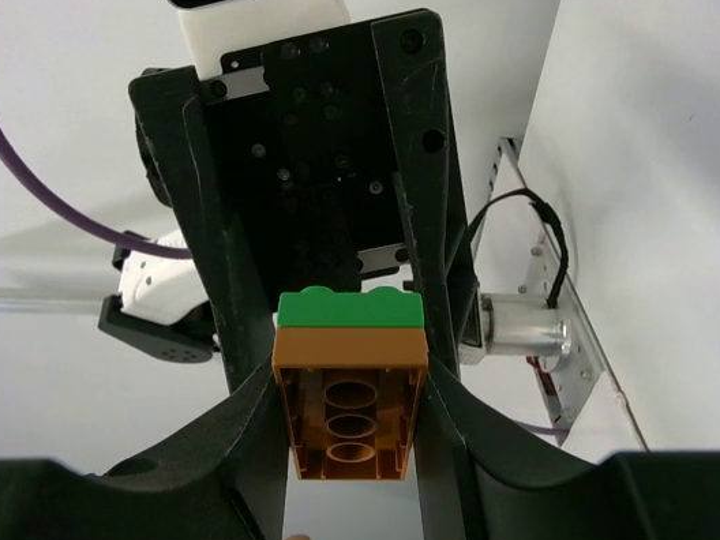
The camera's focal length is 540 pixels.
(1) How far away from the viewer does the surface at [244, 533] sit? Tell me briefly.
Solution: Maybe 8 cm.
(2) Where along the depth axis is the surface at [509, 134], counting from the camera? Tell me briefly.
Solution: Close to 80 cm.
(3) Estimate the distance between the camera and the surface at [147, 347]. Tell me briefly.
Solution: About 49 cm.
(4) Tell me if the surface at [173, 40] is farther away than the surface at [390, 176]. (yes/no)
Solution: Yes.
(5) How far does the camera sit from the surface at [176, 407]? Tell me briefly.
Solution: Roughly 117 cm from the viewpoint.
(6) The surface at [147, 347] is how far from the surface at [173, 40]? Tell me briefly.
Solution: 42 cm
